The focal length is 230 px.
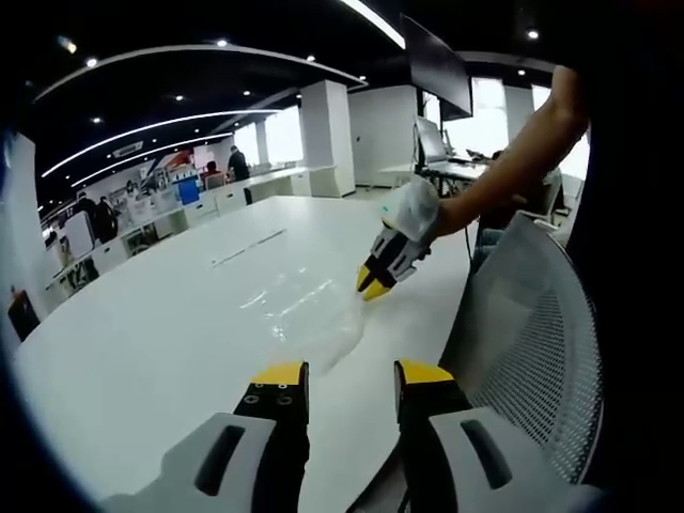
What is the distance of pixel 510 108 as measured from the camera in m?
2.782

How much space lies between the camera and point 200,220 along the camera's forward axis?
2.091 m

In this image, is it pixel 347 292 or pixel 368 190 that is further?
pixel 368 190

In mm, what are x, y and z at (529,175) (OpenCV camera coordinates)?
(267, -121, 241)

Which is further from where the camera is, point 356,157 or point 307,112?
point 356,157

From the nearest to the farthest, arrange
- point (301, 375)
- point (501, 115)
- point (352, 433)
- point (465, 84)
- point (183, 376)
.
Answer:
point (301, 375) → point (352, 433) → point (183, 376) → point (465, 84) → point (501, 115)

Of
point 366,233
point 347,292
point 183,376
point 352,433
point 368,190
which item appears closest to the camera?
point 352,433

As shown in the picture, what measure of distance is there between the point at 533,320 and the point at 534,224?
153mm

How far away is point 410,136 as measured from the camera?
4.061 meters

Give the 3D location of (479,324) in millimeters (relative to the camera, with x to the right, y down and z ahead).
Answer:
(198, 101, 295)

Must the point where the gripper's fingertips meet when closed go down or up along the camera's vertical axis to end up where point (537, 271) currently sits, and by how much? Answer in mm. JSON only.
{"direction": "up", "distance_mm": 32}

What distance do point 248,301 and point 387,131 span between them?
4.843 metres

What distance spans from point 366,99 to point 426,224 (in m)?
5.191

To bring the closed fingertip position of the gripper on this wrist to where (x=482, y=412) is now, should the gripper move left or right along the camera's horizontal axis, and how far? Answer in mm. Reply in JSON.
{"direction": "right", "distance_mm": 48}

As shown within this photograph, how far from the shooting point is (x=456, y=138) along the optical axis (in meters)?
3.665

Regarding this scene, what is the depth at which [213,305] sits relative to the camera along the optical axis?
394mm

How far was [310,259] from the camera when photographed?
542mm

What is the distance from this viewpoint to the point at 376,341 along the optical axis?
0.301m

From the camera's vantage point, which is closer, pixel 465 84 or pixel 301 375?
pixel 301 375

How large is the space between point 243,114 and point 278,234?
20.796ft

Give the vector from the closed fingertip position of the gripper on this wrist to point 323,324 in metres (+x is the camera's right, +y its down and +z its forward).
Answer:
(-0.037, 0.053, 0.217)

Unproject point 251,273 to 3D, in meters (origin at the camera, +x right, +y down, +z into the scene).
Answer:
(-0.229, 0.036, 0.503)

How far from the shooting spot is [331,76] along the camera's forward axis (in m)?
3.434

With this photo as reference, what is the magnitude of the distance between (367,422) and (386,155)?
196.21 inches

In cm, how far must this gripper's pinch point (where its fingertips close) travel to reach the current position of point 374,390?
15.1

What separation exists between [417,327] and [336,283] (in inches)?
7.29

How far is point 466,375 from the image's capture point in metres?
0.235
